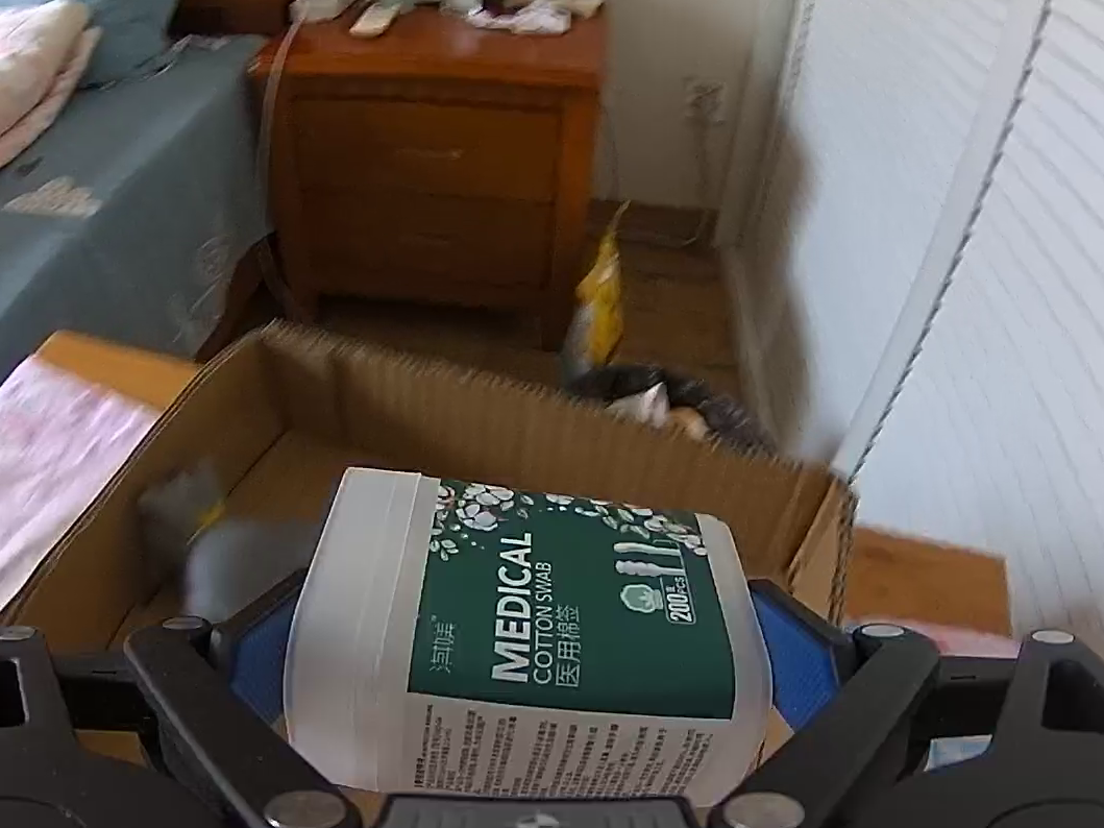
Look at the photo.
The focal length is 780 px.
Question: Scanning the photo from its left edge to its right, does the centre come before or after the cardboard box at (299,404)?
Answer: After.

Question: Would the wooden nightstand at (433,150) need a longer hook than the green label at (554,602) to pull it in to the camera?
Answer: Yes.

